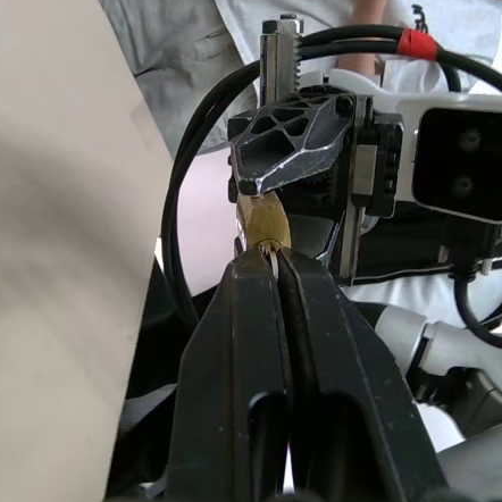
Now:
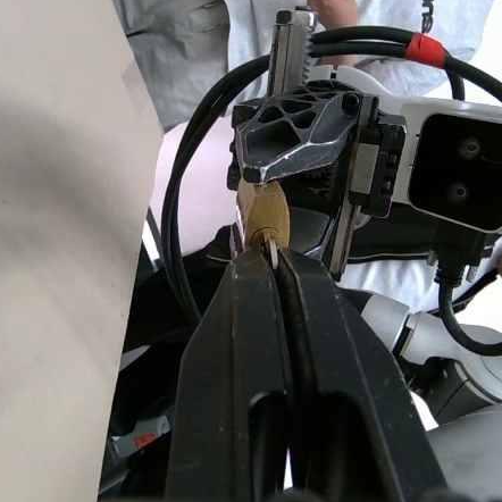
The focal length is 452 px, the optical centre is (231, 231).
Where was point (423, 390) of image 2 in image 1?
[447, 404]
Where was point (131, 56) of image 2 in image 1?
[139, 90]
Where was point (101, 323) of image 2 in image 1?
[107, 348]
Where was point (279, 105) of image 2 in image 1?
moved
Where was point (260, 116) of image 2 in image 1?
moved
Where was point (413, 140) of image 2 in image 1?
moved
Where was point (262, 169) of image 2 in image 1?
moved
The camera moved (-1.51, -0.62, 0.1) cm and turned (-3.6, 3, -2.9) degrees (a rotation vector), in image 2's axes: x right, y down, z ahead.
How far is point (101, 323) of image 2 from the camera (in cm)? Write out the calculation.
In image 1: (107, 348)
Lens distortion: small
With the camera's turn undone = (107, 348) rotated by (3.6, -3, 2.9) degrees = (78, 313)
Shift in x = 78 - 101 = -23 px
Pixels from centre = 78 - 231 = -153 px
Depth = (focal length * move right - pixels from centre * move ahead) / shift = (452 * (-1.51) - (-153) * 0.1) / (-23) = (-682.52 - (-15.3)) / (-23) = -667.22 / (-23) = 29.0 cm
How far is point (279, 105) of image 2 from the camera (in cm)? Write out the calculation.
In image 1: it moved, so can't triangulate
Estimated depth ≈ 13.6 cm
